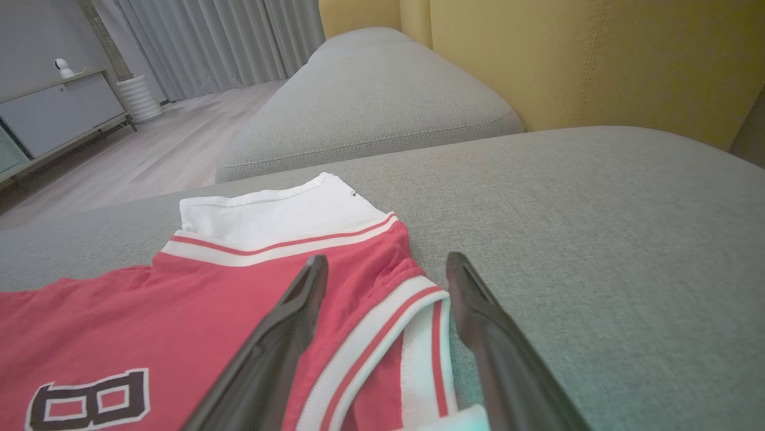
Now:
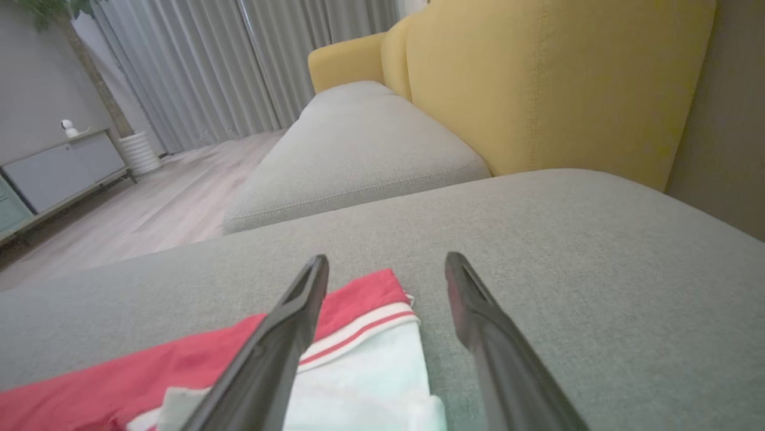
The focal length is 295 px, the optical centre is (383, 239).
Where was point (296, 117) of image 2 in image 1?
[303, 64]
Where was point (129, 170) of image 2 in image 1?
[128, 116]
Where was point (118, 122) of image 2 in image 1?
[115, 64]
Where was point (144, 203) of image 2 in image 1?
[144, 152]
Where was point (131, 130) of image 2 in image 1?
[130, 74]
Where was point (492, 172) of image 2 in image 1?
[526, 127]
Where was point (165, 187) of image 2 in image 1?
[165, 136]
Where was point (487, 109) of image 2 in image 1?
[530, 52]
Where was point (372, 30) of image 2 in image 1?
out of view
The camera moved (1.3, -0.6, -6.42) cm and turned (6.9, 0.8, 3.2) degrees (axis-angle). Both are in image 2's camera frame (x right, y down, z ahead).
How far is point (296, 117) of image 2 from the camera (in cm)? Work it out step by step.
In image 1: (303, 64)
Lens distortion: small
Corrected for the turn = (303, 64) rotated by (-6.9, -0.8, -3.2) degrees = (295, 113)
Parallax in y = 113 - 117 = -4 px, too small to triangulate
Depth by eye ≈ 340.1 cm
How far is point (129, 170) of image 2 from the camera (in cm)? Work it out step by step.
In image 1: (128, 116)
Lens distortion: too large to triangulate
Depth by eye ≈ 249.9 cm
